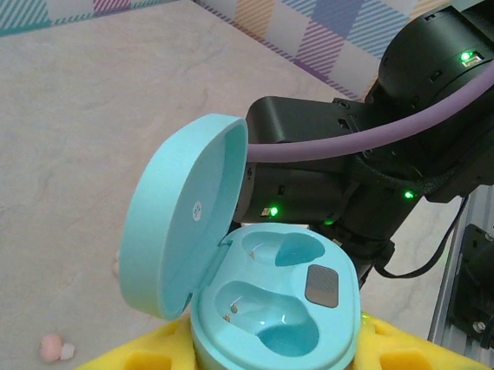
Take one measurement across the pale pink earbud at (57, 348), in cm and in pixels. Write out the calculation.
Actual size ≈ 2.0 cm
Opposite edges: (57, 334), (57, 360)
Size in the image = 360 - 334 = 26 px
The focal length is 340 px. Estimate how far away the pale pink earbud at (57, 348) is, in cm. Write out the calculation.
Depth = focal length · actual size / size in the image = 340 · 2.0 / 26 = 26.2 cm
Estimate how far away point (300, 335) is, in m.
0.079
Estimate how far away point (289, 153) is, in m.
0.149
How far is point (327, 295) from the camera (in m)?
0.085
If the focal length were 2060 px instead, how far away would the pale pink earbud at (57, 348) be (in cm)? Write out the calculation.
Depth = focal length · actual size / size in the image = 2060 · 2.0 / 26 = 158.5 cm
